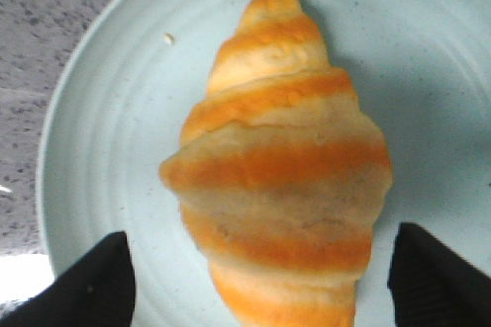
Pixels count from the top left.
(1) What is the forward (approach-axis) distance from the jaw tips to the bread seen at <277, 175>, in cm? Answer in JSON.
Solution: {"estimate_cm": 4.4}
